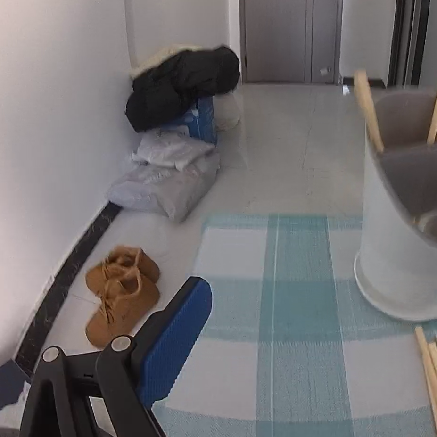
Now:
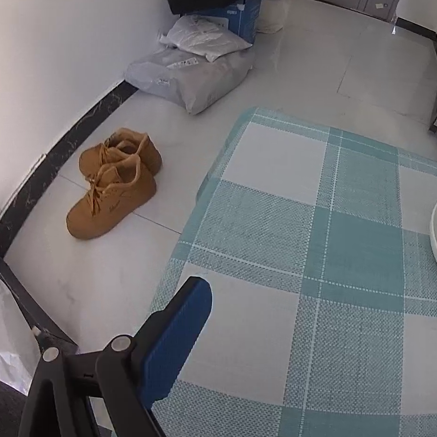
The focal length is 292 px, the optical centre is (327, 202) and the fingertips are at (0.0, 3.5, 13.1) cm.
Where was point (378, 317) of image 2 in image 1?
[321, 349]
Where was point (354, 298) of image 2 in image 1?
[300, 339]
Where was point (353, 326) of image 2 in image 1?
[302, 359]
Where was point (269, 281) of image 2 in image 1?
[235, 338]
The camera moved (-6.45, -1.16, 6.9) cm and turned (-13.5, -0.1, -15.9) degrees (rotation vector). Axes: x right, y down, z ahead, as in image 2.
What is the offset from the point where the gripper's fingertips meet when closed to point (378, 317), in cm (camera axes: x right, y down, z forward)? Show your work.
Match in image 1: (321, 349)
Lens distortion: too large to triangulate
Depth ~ 17.6 cm
Right of the camera ~ 3.4 cm
Down from the camera ~ 7.4 cm
From the fingertips = (right, down, depth) - fingertips = (3.4, 7.4, 17.6) - (0.0, 3.5, 13.1) = (3.4, 3.9, 4.5) cm
Between the fingers? no
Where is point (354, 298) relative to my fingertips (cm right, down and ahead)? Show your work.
Match in image 1: (300, 339)
Lens distortion: too large to triangulate
Depth ~ 18.1 cm
Right of the camera ~ 1.8 cm
Down from the camera ~ 6.2 cm
From the fingertips = (right, down, depth) - fingertips = (1.8, 6.2, 18.1) - (0.0, 3.5, 13.1) = (1.8, 2.7, 5.0) cm
Between the fingers? no
